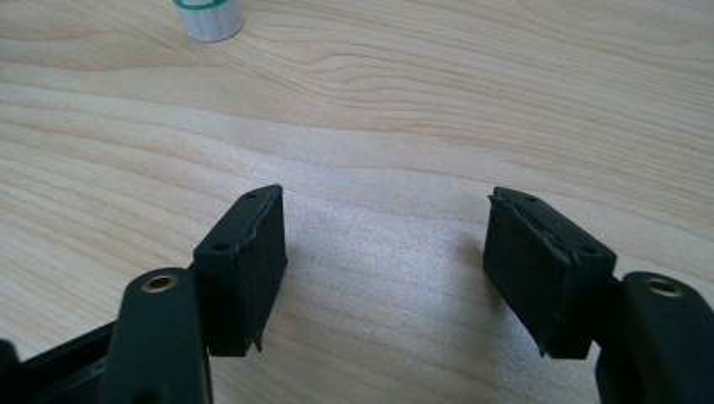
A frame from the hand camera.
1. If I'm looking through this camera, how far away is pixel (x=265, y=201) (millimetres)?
Around 85 mm.
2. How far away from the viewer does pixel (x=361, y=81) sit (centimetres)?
Around 14.0 cm.
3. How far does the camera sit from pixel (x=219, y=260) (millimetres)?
Around 64 mm.
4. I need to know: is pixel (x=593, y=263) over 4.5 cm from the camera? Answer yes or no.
Yes.
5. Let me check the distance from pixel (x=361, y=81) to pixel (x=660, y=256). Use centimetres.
Around 11.3 cm.
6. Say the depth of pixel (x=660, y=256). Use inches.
Around 4.2 in.
